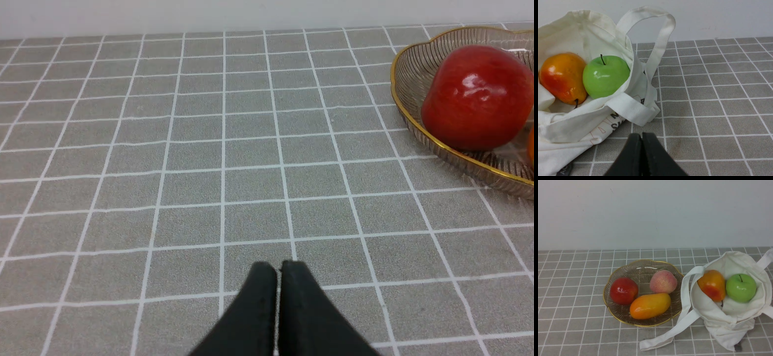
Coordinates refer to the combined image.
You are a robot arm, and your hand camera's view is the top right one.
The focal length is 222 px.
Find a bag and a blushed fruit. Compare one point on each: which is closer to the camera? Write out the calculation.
Bag: at (546, 126), depth ≈ 24.8 cm
Blushed fruit: at (562, 77), depth ≈ 34.4 cm
Comparison: 24.8 < 34.4
Answer: bag
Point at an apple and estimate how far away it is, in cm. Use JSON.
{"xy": [605, 75], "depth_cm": 32.5}
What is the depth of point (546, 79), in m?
0.351
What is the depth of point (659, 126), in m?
0.330
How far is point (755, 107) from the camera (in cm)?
35.9
